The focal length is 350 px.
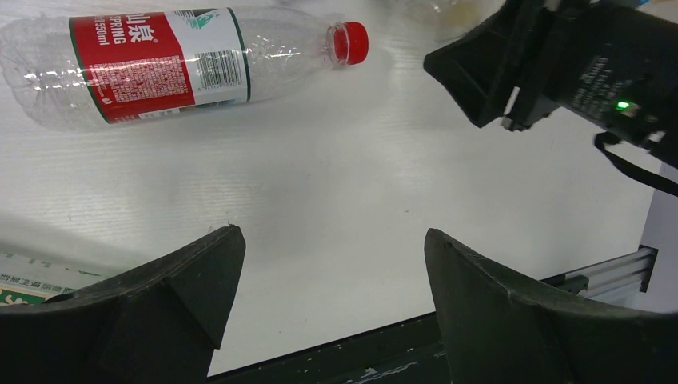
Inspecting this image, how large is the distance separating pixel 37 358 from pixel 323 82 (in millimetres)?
288

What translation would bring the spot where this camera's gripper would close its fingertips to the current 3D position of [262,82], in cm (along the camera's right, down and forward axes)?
(-5.1, -9.5, 9.0)

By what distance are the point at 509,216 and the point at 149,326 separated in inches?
18.51

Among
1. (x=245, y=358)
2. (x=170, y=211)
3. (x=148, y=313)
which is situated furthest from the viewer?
(x=245, y=358)

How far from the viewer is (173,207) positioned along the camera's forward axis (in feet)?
0.938

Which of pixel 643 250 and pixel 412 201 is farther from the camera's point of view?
pixel 643 250

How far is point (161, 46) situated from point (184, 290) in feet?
0.552

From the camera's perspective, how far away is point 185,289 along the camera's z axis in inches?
3.80

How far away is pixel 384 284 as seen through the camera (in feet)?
1.326

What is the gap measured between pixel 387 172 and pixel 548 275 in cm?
36.4

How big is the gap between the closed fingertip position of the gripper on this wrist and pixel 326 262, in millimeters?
221

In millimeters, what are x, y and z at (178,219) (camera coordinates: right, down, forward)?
(-139, 20, 290)

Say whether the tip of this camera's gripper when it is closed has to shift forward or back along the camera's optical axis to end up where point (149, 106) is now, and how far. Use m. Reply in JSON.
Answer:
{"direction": "forward", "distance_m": 0.064}

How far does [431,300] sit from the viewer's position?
445 mm

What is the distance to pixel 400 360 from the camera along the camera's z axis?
1.468 feet

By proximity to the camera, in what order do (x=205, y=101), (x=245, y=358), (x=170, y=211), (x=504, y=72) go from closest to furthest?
(x=504, y=72)
(x=205, y=101)
(x=170, y=211)
(x=245, y=358)

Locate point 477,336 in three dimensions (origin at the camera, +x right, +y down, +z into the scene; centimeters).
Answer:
(3.5, 3.6, 8.9)

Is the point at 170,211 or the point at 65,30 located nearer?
the point at 65,30

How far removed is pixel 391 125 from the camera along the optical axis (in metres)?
0.352

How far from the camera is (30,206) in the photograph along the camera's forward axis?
0.805 ft

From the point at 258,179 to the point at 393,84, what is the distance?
16.0cm

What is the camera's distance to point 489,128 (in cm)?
40.9

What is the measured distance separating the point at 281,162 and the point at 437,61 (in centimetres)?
15.6

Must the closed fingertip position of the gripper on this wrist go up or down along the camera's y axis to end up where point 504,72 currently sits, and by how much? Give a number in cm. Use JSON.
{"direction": "up", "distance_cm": 9.0}

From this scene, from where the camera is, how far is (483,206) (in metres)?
0.438

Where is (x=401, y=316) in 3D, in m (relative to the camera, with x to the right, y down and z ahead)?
(0.072, 0.149, 0.430)

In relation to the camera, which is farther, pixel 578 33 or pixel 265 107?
pixel 265 107
